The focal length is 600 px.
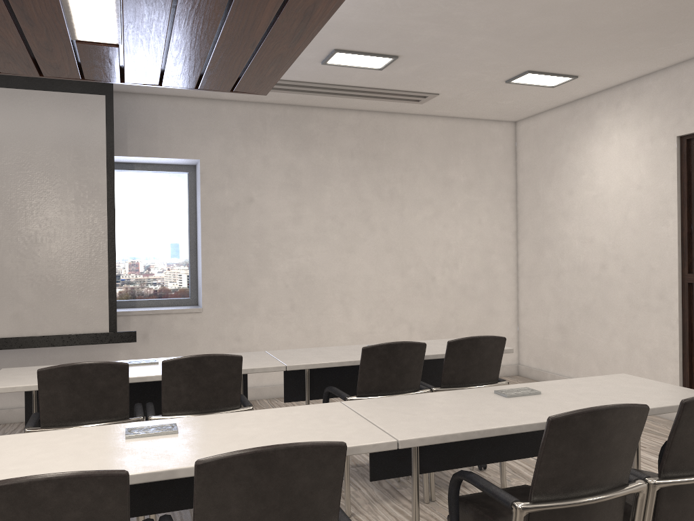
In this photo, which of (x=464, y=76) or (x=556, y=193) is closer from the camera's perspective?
(x=464, y=76)

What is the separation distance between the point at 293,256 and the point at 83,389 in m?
3.49

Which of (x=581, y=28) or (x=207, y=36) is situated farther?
(x=581, y=28)

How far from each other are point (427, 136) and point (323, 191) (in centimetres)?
136

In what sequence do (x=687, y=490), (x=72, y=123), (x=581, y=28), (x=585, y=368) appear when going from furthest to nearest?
1. (x=585, y=368)
2. (x=72, y=123)
3. (x=581, y=28)
4. (x=687, y=490)

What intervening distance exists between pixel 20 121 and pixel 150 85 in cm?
163

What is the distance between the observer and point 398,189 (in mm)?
6459

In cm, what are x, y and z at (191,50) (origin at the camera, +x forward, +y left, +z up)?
(311, 80, 109)

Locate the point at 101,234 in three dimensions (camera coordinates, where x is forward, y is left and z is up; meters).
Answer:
(4.86, 1.99, 0.21)

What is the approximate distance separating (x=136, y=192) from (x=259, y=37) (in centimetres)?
347

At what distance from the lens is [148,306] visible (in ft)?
19.5

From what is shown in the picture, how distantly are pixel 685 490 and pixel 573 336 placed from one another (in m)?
4.26

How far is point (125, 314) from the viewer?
551cm

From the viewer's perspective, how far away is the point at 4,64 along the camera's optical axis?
3.29m

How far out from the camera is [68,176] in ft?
15.7

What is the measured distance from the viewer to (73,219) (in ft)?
15.7

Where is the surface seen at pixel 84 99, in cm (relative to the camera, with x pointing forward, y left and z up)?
(482, 211, 129)

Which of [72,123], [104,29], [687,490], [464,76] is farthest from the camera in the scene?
[464,76]

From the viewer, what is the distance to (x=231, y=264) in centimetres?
585

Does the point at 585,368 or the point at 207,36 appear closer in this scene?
the point at 207,36

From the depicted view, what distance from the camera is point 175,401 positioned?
286 cm

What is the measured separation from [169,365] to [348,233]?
12.0 feet

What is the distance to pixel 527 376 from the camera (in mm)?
6777
